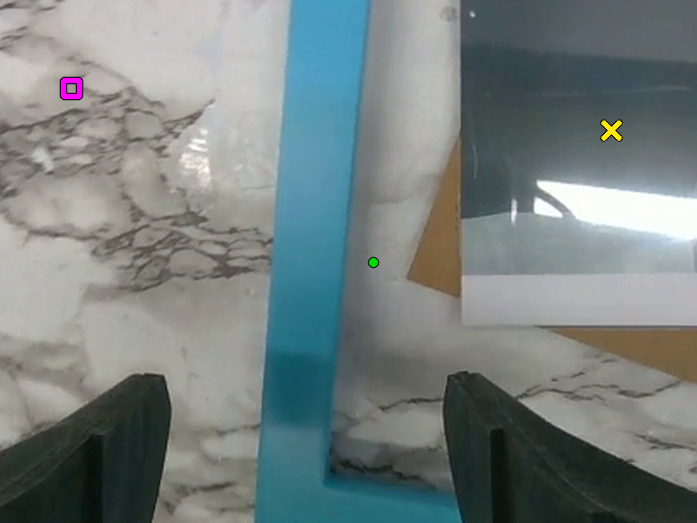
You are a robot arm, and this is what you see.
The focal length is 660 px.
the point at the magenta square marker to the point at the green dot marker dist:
11 cm
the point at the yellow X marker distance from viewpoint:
18 cm
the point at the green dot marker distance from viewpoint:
19 cm
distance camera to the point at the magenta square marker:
20 cm
